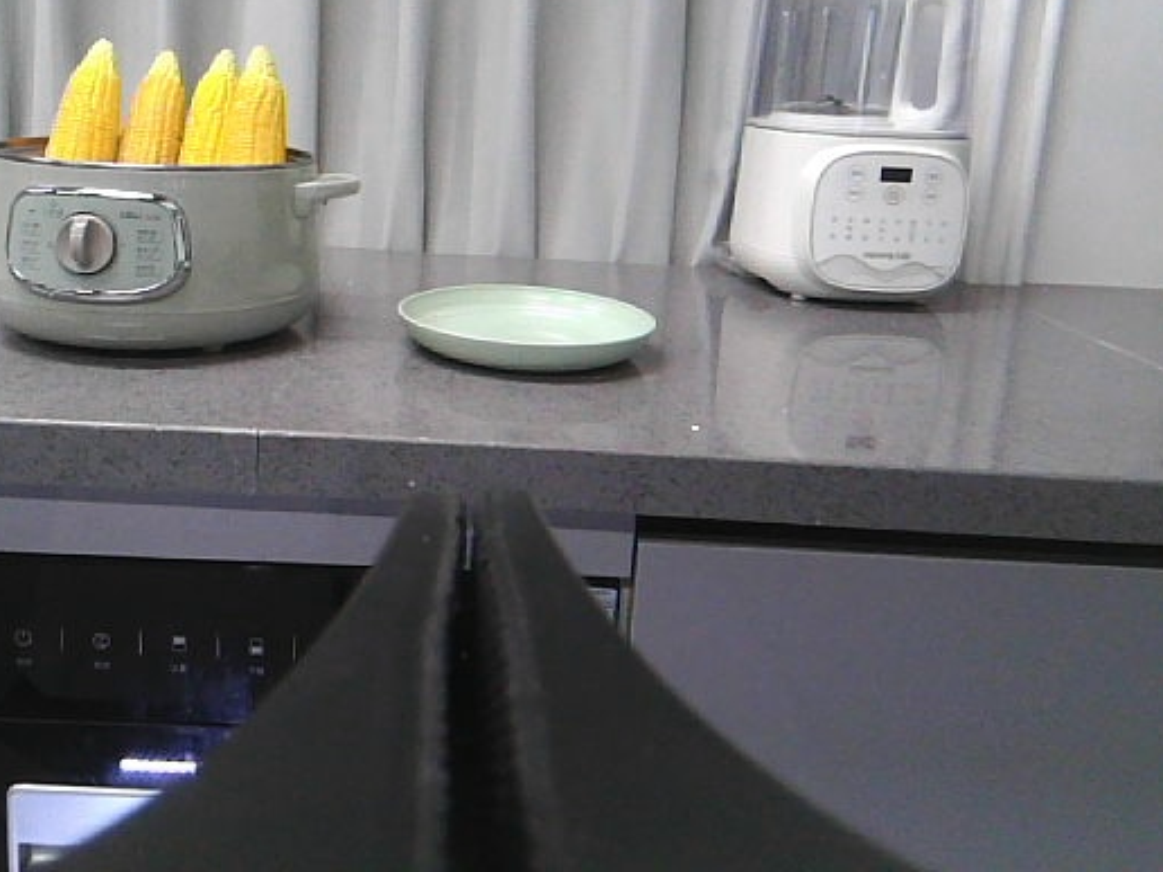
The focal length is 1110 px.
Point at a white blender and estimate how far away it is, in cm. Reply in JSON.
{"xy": [850, 194], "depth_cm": 104.1}
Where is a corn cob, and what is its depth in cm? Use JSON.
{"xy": [91, 111], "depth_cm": 86.9}
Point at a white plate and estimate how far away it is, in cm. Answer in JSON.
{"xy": [551, 314], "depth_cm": 91.7}
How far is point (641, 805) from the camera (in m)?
0.064
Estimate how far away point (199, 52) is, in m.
1.234
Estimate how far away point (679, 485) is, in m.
0.649
